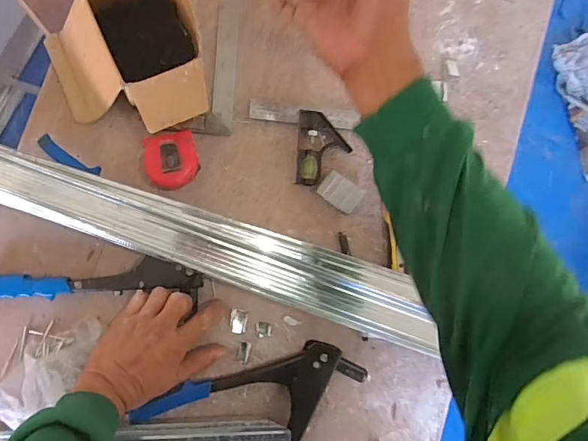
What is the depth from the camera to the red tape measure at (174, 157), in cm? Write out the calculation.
Opposite edges: (170, 132), (170, 191)
Real size across the line of sight ~ 7.1 cm
Size in the image = 191 - 132 = 59 px
Focal length ~ 460 px
Depth = focal length * real size / size in the image = 460 * 7.1 / 59 = 55.4 cm
